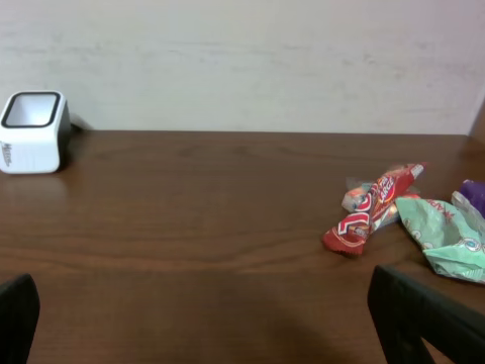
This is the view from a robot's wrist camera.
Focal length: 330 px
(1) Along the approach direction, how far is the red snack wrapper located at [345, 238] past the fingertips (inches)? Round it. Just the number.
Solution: 8
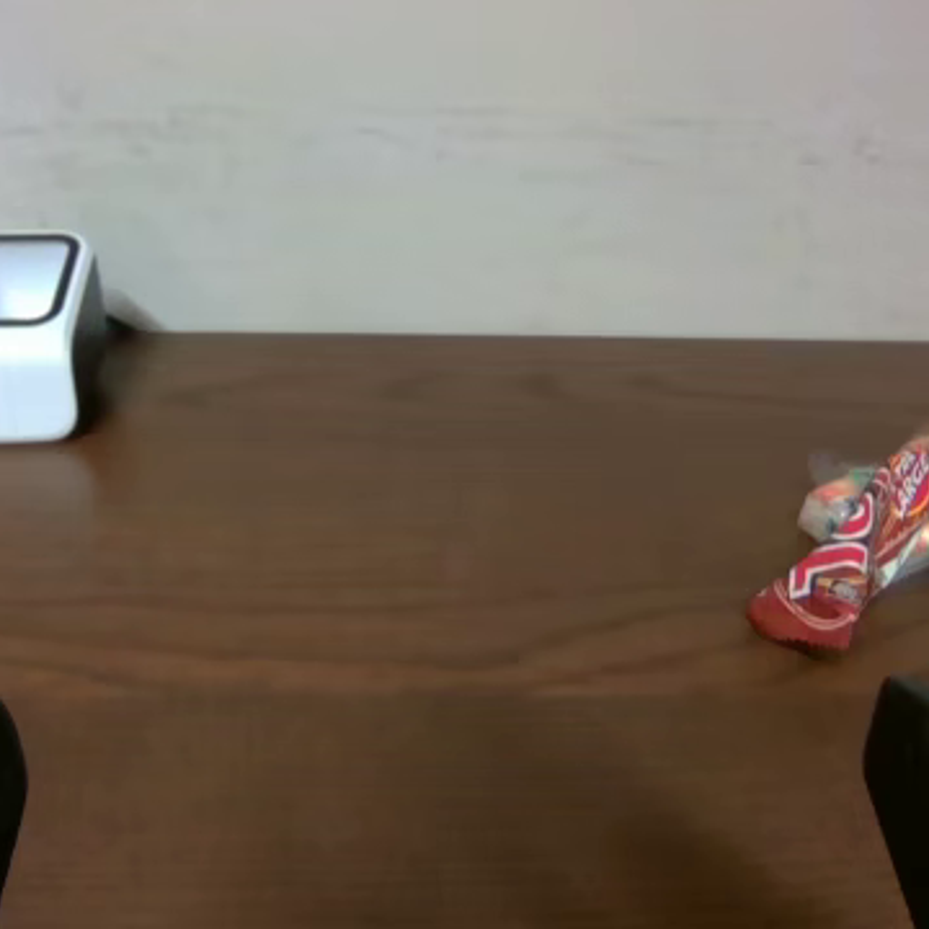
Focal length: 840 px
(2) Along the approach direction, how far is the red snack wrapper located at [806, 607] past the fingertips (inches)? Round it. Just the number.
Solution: 8
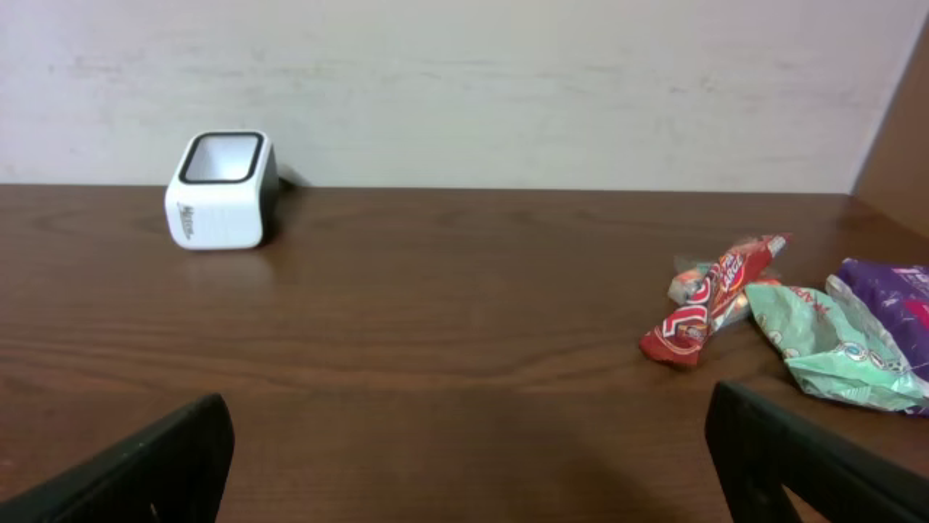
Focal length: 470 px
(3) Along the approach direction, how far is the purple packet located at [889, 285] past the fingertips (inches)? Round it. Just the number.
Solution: 10
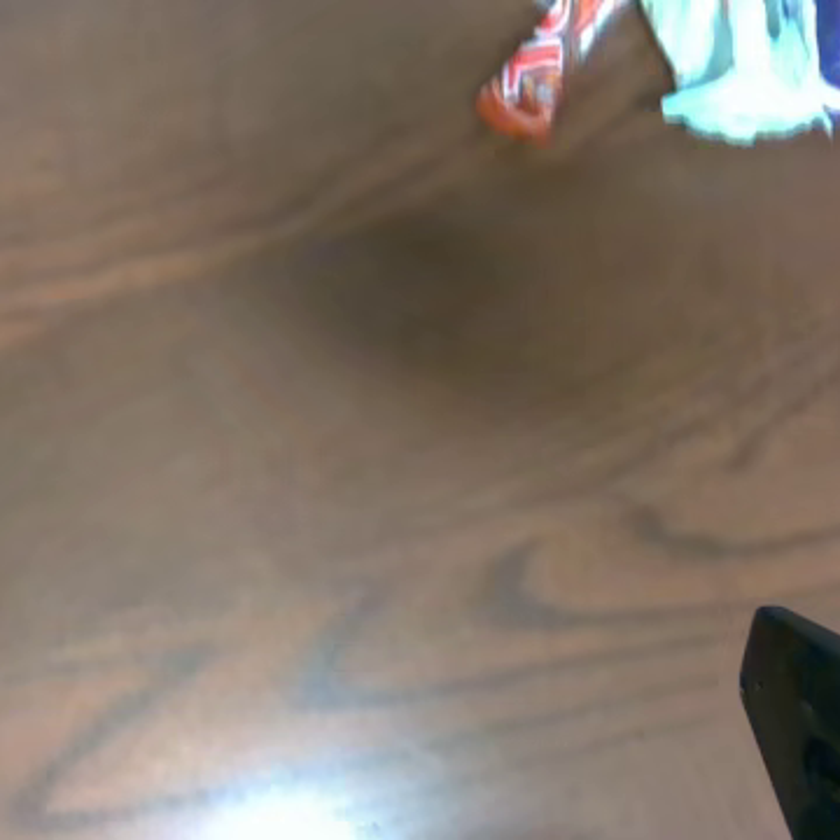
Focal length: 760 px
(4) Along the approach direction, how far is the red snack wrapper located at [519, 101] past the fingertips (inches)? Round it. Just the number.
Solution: 13
